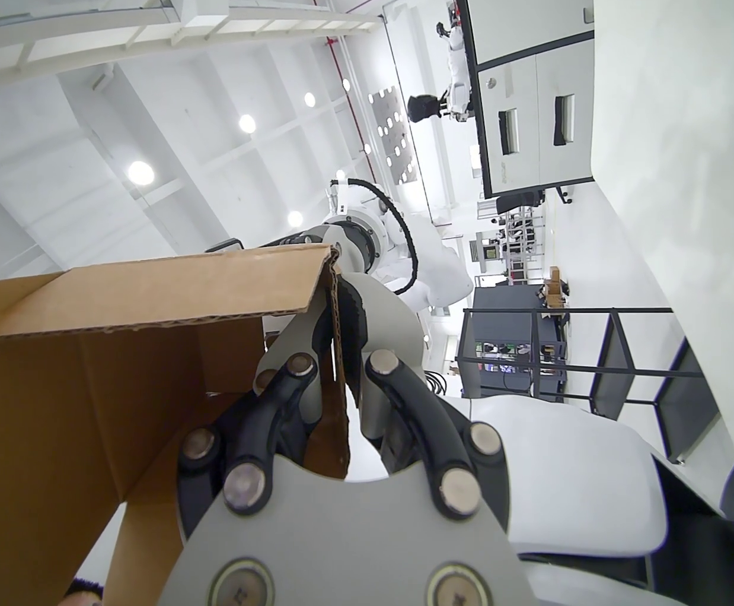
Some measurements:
Find the depth of the spot at pixel (80,122). Answer in meters. Answer in JSON.
Answer:
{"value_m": 3.23}
Find the depth of the spot at pixel (584,555). Answer in meters. Answer in JSON.
Answer:
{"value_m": 0.26}
Find the depth of the spot at pixel (165,183). Answer in meters. Answer in JSON.
Answer:
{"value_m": 4.06}
Find the depth of the spot at pixel (172,83). Answer in meters. Answer in JSON.
Answer:
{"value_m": 3.72}
Find the depth of the spot at pixel (507,224). Answer in meters. Answer in JSON.
Answer:
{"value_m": 6.38}
Find the depth of the spot at pixel (594,479). Answer in meters. Answer in JSON.
Answer:
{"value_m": 0.29}
What's the depth of the spot at pixel (582,281) in this frame? Answer in meters. Answer in JSON.
Answer:
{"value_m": 3.70}
